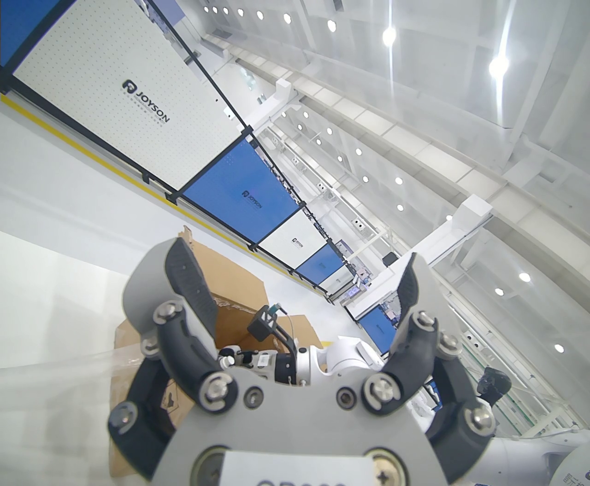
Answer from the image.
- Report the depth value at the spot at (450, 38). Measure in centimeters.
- 580.2 cm
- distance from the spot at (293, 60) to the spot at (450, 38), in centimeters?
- 619.6 cm
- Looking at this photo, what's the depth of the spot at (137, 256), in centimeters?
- 146.7 cm
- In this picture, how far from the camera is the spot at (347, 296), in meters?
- 8.078 m
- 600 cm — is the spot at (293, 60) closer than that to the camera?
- Nope
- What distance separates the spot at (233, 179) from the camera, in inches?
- 105.9 in
